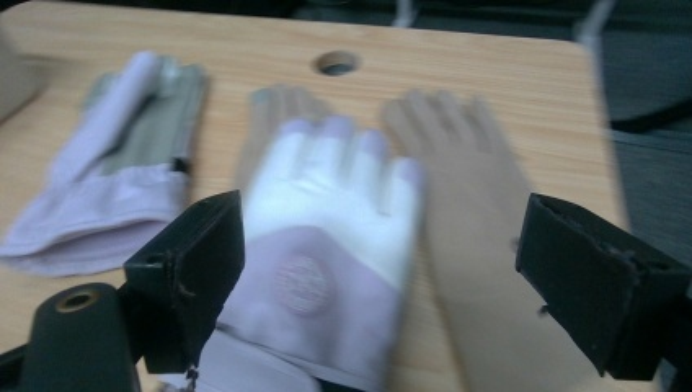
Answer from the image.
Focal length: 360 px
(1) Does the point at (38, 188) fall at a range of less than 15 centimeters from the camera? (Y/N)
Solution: N
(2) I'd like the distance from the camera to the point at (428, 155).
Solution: 0.259 meters, roughly.
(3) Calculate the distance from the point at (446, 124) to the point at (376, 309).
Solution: My estimate is 0.163 meters.
